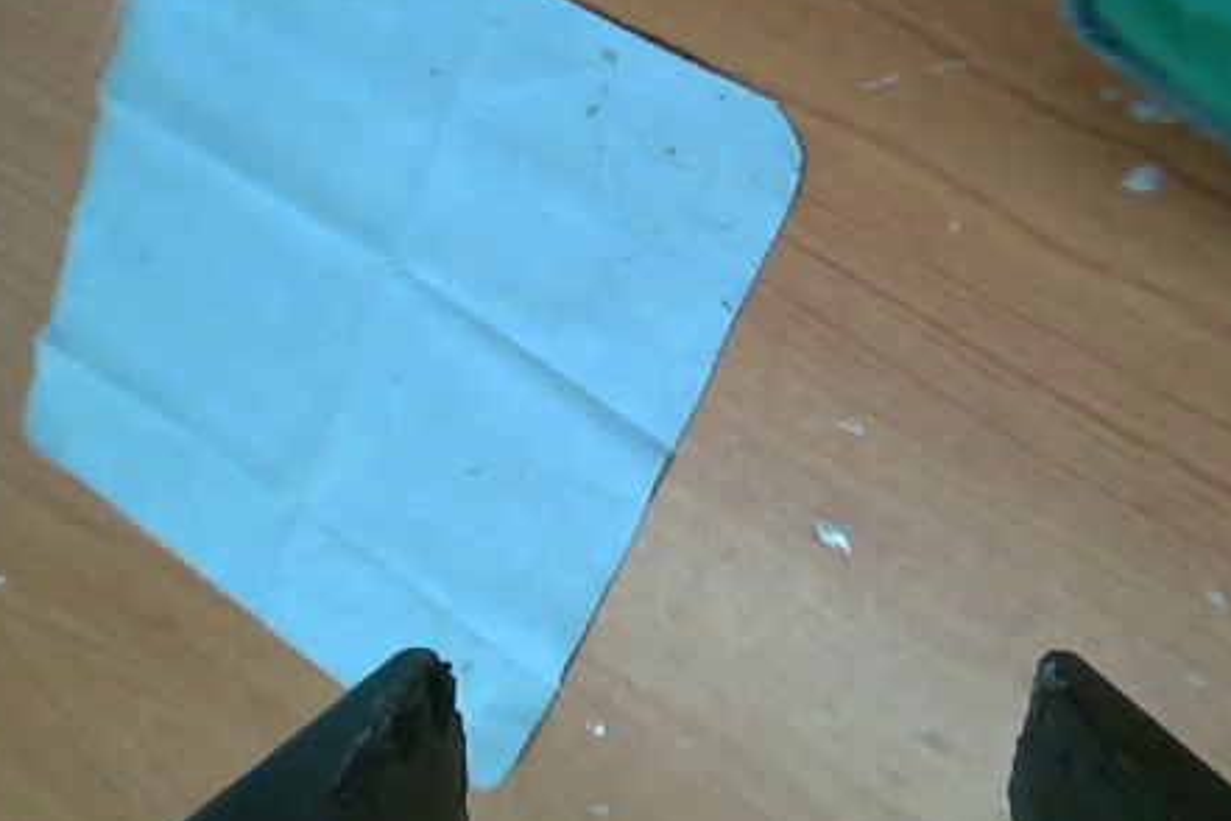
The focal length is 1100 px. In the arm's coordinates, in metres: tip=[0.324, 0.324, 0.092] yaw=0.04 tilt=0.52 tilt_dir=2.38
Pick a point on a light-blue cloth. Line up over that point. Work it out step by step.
Light-blue cloth: pixel (420, 238)
Spot straight below the gripper: (925, 473)
Gap right in the picture ≈ -0.089 m
Gap up in the picture ≈ 0.036 m
Picture right, in the arm's axes = (cos(yaw), sin(yaw)) = (cos(0.04), sin(0.04)) = (0.999, 0.040)
Picture up, in the arm's axes = (-sin(yaw), cos(yaw)) = (-0.040, 0.999)
Move = gap right * picture right + gap up * picture up = -0.089 * (0.999, 0.040) + 0.036 * (-0.040, 0.999) = (-0.090, 0.032) m
New position = tip + move = (0.324, 0.324) + (-0.090, 0.032) = (0.234, 0.356) m
Length of the move = sqrt((-0.090)^2 + 0.032^2) = 0.096 m
Lined up before the move (within 0.02 m)? 0.096 >= 0.02, so no
